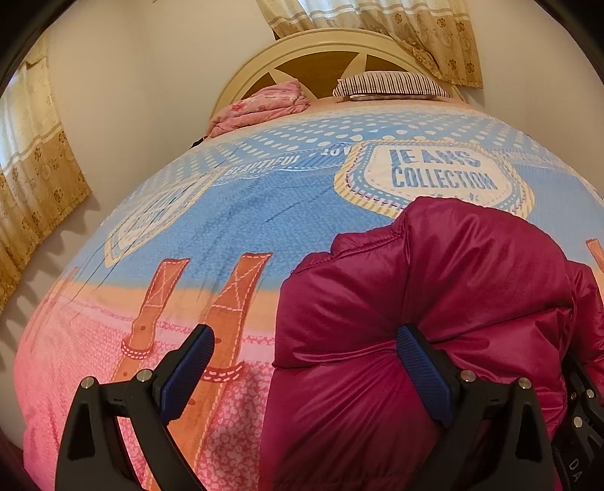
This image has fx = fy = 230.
The vector from the magenta puffer jacket near (433,286) to the folded pink quilt near (261,105) has a length of 123.8 cm.
Compared with the striped pillow near (389,85), point (217,98) is farther from the lens by 43.6 cm.
Comparing point (324,237) with the folded pink quilt near (261,105), the nearer to the camera is point (324,237).
Measured from the camera, the magenta puffer jacket near (433,286) is 9.9 cm away.
